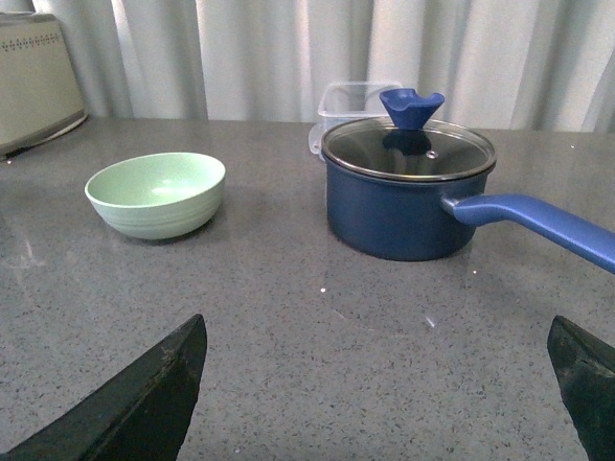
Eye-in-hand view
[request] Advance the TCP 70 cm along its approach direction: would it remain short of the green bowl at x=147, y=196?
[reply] Nope.
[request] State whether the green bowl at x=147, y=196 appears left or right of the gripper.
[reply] left
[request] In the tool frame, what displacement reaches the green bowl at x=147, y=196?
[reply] Left: 22.0 cm, then down: 12.8 cm, then forward: 34.9 cm.
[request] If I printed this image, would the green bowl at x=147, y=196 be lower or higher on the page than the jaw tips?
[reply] Higher.
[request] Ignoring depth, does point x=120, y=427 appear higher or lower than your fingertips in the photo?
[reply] Lower.
